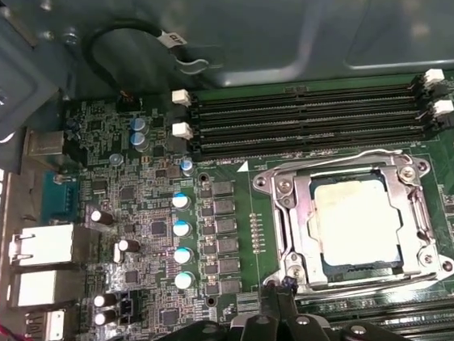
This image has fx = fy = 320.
How wide must the gripper open to fit around the cpu, in cm? No need to be exact.
Answer:
5 cm
Work out how far the cpu @ (353, 221) is from the green motherboard @ (144, 221).
A) 20 cm B) 11 cm C) 6 cm
Answer:
B
What's the range from the camera to the cpu?
A) 17 cm B) 9 cm C) 4 cm D) 2 cm
Answer:
A
